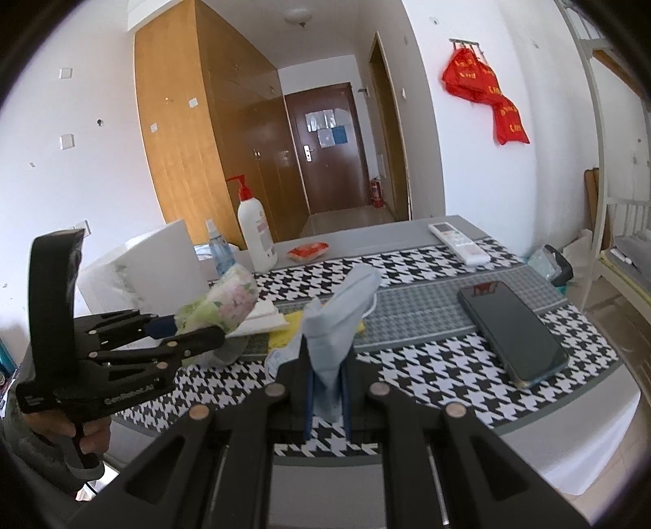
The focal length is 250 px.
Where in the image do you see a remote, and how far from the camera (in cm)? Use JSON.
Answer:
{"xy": [460, 242], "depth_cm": 37.4}

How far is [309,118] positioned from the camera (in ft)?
10.21

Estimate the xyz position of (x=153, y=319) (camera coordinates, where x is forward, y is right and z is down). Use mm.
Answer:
(169, -143, 35)

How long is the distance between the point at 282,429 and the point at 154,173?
6.000 ft

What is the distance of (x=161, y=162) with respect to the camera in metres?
1.25

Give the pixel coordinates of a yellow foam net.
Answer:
(285, 336)

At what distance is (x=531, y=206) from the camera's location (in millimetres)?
1122

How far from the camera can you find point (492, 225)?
4.000 ft

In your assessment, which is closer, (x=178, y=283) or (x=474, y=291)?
(x=474, y=291)

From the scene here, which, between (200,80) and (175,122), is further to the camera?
(175,122)

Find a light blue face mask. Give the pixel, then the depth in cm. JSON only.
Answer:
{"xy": [338, 326], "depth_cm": 8.5}

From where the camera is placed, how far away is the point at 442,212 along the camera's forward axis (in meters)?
1.28

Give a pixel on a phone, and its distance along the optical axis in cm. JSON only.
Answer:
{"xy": [513, 334], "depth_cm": 19.1}

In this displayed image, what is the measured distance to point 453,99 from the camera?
91.5 cm

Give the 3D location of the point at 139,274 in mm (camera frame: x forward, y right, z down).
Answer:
(257, -240, -4)

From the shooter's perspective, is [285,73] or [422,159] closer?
[422,159]

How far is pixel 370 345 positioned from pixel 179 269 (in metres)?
0.30

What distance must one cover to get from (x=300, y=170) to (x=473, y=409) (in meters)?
3.79

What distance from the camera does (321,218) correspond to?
11.598 feet

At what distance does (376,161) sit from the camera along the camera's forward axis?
11.061 feet

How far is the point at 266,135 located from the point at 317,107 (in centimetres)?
146.1
